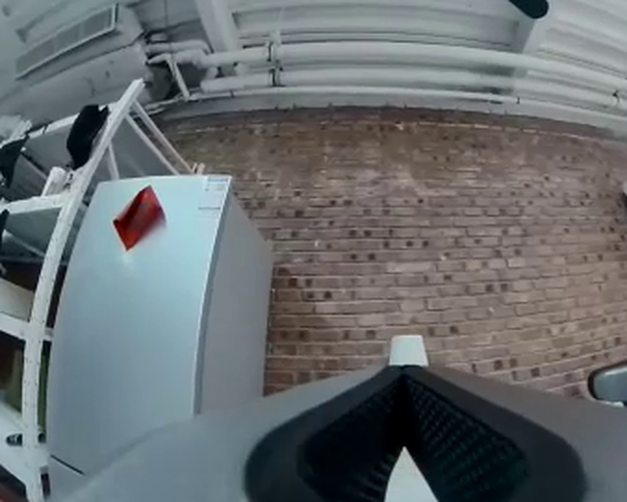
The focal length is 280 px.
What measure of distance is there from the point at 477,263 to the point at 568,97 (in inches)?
54.96

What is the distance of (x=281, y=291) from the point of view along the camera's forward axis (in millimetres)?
1282

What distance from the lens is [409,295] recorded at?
3.825 feet

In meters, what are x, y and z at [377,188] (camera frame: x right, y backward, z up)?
(0.320, -1.385, 0.325)

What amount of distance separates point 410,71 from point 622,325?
1826 mm

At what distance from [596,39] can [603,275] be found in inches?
65.53

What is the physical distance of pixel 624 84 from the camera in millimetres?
904

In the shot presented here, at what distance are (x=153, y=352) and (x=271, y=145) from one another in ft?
4.24

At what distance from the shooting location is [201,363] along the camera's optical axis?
65.2cm

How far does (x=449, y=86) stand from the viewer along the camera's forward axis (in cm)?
135.7

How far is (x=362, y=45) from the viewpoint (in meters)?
1.24

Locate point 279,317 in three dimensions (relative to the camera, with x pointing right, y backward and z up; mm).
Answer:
(-154, -1241, -290)

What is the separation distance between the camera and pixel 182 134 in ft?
5.86

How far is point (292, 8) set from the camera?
4.542 ft

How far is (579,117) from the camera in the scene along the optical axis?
1299 millimetres

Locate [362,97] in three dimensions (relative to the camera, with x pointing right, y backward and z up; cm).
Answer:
(27.1, -159.4, 96.7)

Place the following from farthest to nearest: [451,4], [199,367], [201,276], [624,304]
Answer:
[451,4] → [624,304] → [201,276] → [199,367]

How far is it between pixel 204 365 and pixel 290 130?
1385mm

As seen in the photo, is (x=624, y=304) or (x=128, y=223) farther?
(x=624, y=304)

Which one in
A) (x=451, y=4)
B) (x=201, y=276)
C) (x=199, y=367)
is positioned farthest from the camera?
(x=451, y=4)

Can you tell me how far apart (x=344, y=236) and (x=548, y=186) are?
1.22 meters

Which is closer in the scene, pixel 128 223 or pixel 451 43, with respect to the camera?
pixel 128 223

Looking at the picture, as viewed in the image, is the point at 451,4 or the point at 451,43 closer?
the point at 451,4
